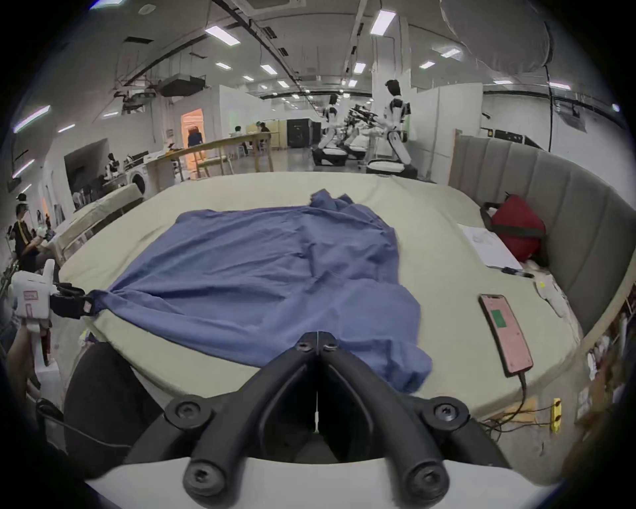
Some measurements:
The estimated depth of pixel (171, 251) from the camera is 37cm.
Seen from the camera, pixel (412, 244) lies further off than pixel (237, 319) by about 15cm.
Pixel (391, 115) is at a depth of 187cm.
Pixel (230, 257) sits 36cm from the camera.
